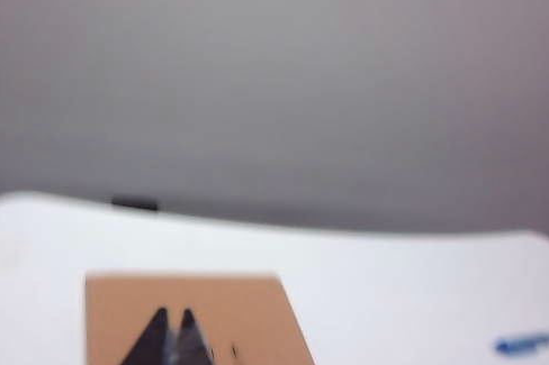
sideways offset of the notebook at pixel [235, 315] from fingertips:
right by 1.8 cm
end effector approach distance the notebook at pixel [235, 315]:
24.1 cm
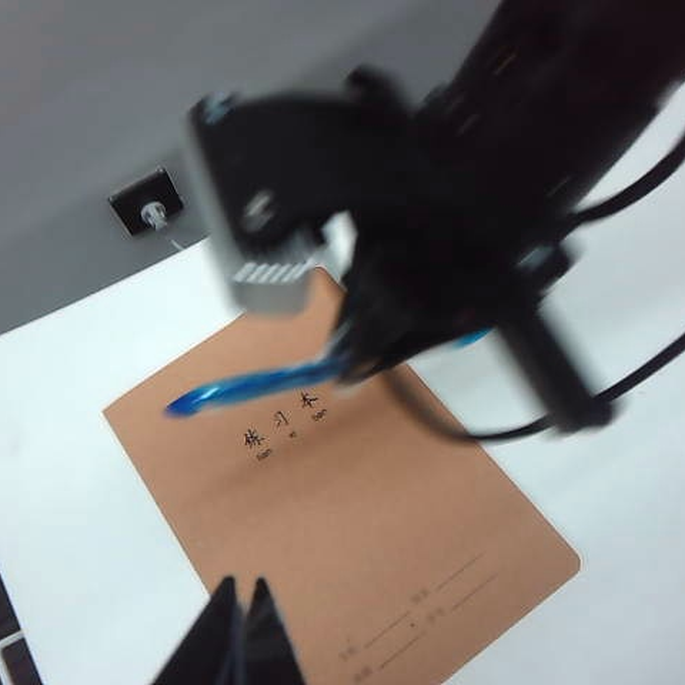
sideways offset of the notebook at pixel [378, 543] from fingertips:
right by 5.0 cm
end effector approach distance the notebook at pixel [378, 543]:
20.8 cm
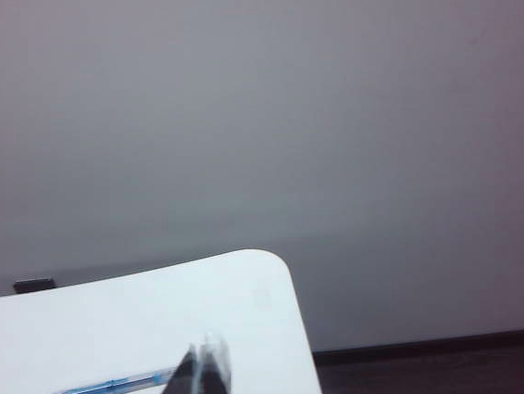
sideways offset of the pen at pixel [98, 392] from fingertips:
left by 11.5 cm
end effector approach distance the pen at pixel [98, 392]:
16.8 cm
